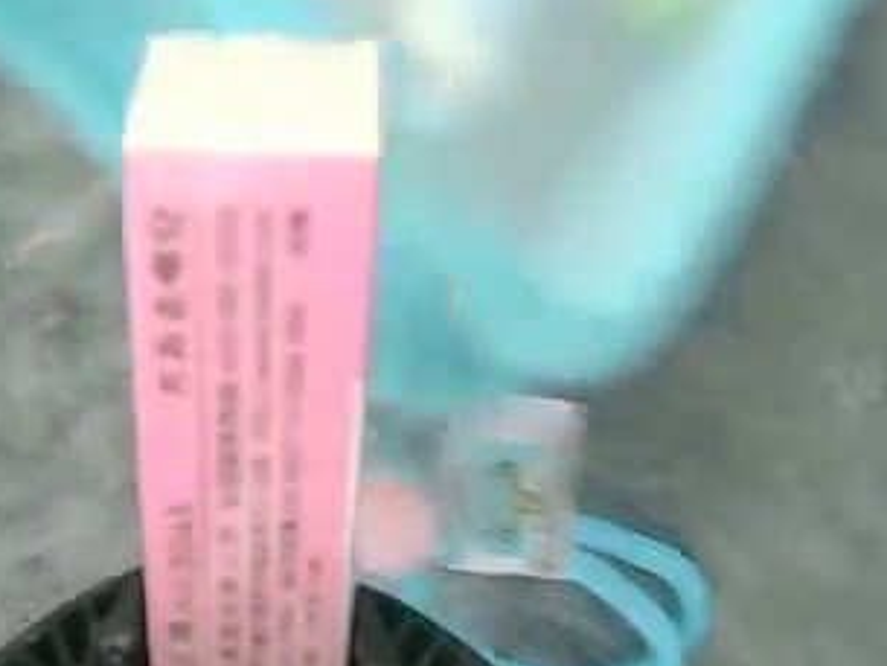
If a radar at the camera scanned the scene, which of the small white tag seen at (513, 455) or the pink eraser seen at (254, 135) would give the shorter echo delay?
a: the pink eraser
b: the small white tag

a

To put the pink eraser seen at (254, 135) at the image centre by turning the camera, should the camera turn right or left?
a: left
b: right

a

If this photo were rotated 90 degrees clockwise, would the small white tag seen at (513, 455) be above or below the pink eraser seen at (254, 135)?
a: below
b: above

a

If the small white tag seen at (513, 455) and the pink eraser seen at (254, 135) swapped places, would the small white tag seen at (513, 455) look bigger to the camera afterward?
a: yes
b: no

a

